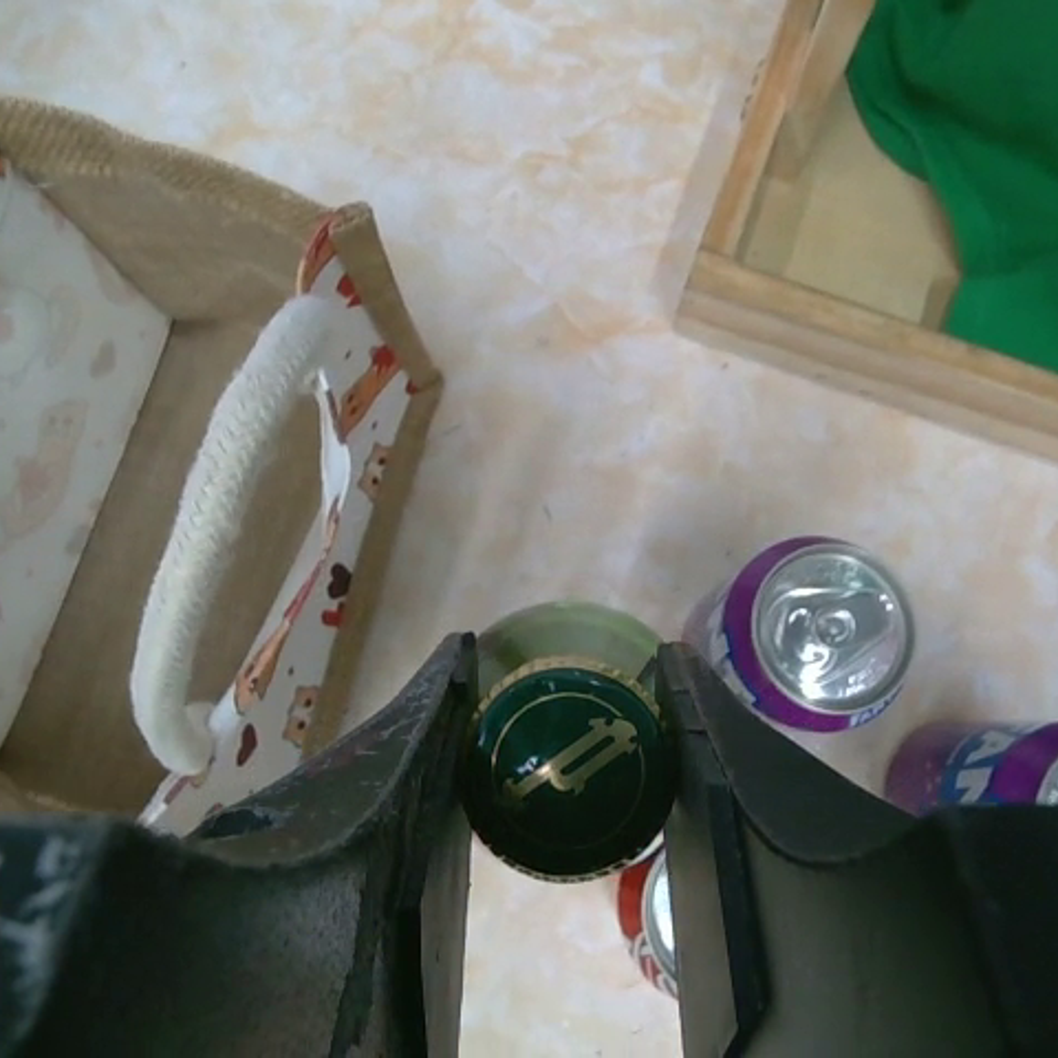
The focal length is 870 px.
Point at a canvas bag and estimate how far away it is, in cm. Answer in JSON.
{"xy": [208, 241], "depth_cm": 30.1}
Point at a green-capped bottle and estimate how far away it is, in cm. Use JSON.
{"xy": [569, 750], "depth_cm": 11.6}
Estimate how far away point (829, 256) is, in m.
0.424
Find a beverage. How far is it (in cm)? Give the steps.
Position in the image: (810, 633)
Opposite edges: (747, 563), (885, 708)
Span in pixels = √((885 - 747)² + (708 - 563)²) = 200 px
Actual span ≈ 6.3 cm
Depth = focal length × actual span / span in pixels = 870 × 6.3 / 200 = 27.4 cm
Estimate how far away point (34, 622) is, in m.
0.353
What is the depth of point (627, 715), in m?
0.118
